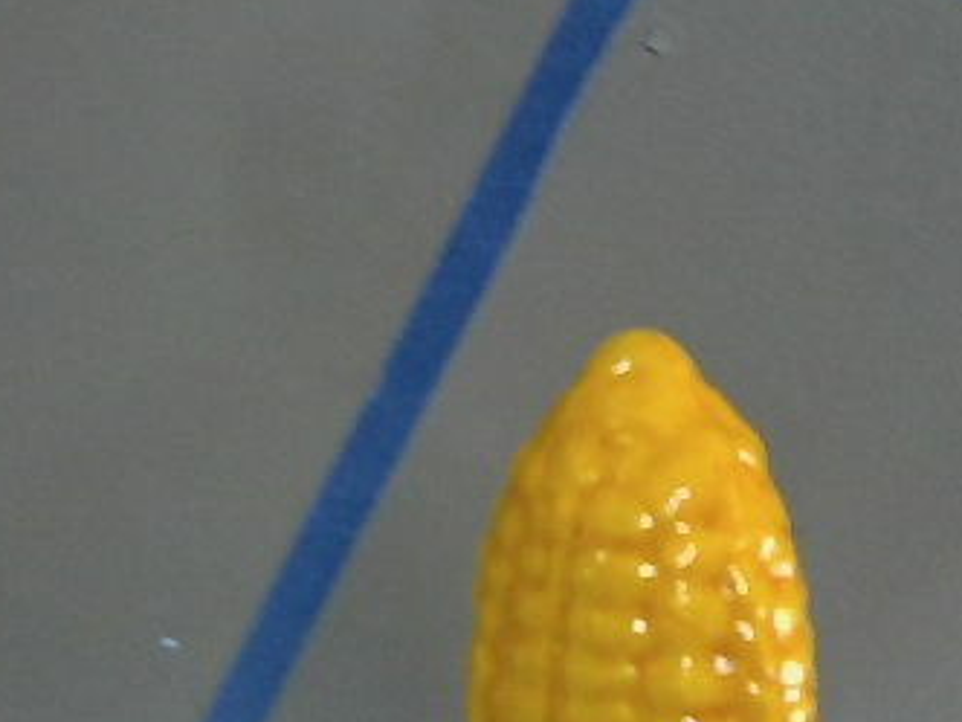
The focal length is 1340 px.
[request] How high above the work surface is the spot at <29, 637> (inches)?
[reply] ~0.0 inches.
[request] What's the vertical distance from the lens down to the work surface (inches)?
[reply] ~9.2 inches.
